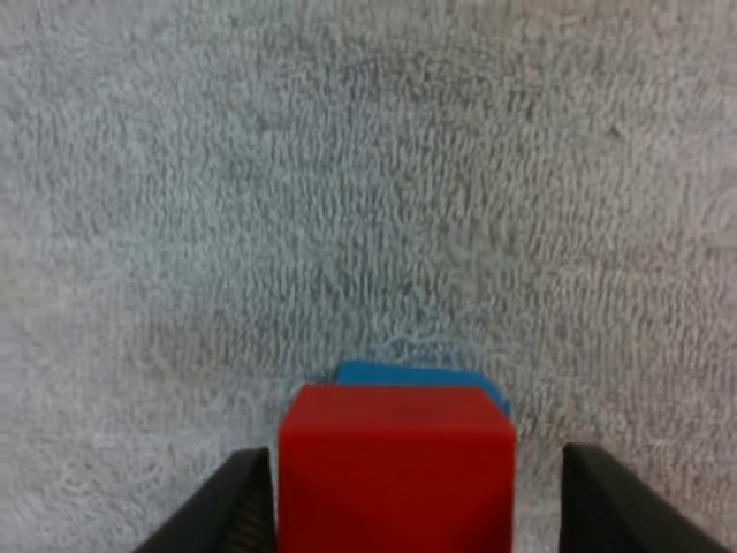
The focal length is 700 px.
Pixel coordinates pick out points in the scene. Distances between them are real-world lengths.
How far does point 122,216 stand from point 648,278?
0.455 ft

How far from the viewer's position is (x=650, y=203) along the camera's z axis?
0.185 meters

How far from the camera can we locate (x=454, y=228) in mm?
184

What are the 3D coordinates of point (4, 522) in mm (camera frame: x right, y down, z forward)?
(-102, 64, 193)

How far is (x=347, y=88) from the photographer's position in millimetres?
179

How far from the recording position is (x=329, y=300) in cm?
18.6

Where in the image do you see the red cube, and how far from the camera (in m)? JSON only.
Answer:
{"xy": [395, 461], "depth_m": 0.101}

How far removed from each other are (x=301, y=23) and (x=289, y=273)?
0.063 meters

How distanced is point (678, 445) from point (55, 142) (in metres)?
0.183

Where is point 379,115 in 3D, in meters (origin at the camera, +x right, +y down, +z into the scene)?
(0.001, -0.044, 0.180)

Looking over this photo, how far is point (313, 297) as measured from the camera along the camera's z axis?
186 millimetres

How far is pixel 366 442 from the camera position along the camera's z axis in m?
0.101

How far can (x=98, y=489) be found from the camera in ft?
0.630

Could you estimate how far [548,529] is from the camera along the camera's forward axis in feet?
0.641

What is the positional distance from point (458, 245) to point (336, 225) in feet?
0.107
